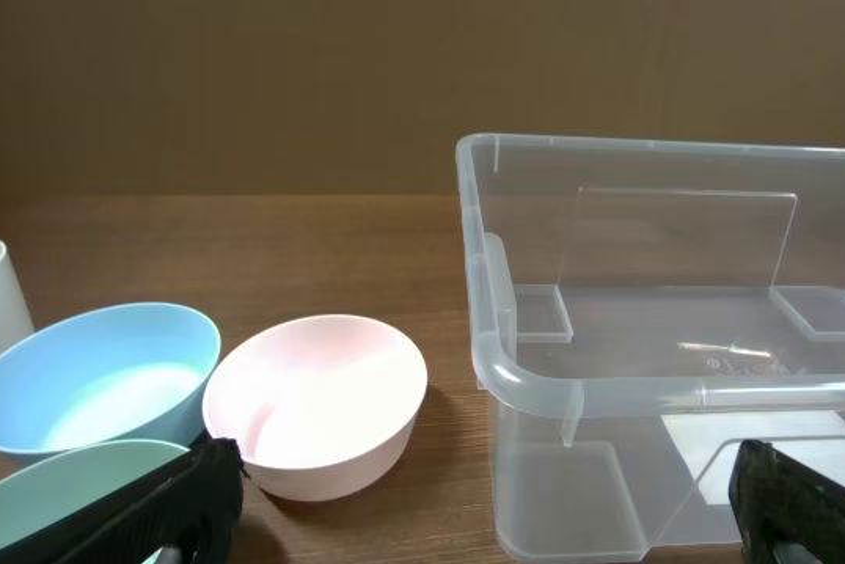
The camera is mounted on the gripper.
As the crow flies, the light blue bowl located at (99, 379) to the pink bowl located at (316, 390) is 0.141 meters.
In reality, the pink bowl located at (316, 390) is 0.114 meters wide.
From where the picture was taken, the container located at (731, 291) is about 0.463 meters away.
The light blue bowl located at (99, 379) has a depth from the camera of 0.328 meters.
